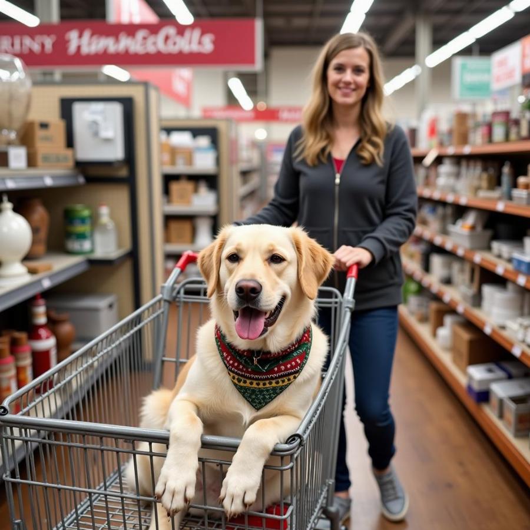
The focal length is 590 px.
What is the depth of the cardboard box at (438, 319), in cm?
493.0
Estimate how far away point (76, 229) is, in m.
4.105
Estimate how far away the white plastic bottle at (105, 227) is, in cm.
423.4
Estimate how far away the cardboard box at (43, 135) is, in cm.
381.4
